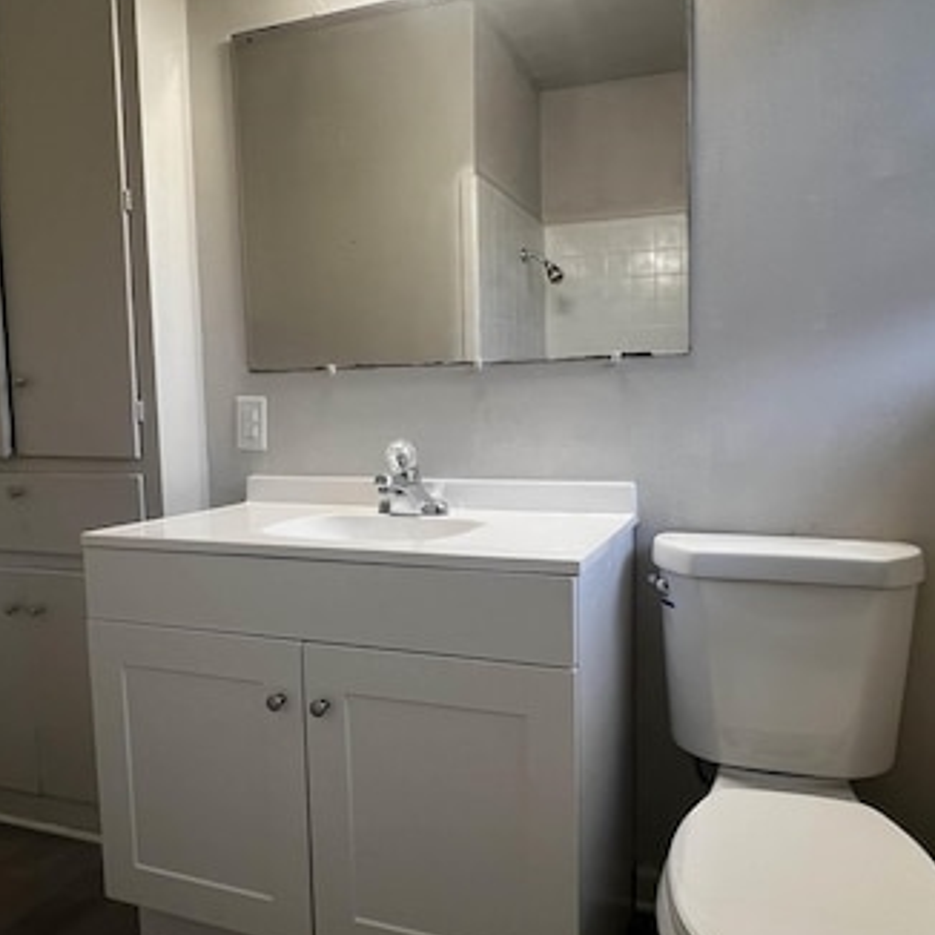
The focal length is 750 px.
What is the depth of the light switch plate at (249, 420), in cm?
174.3
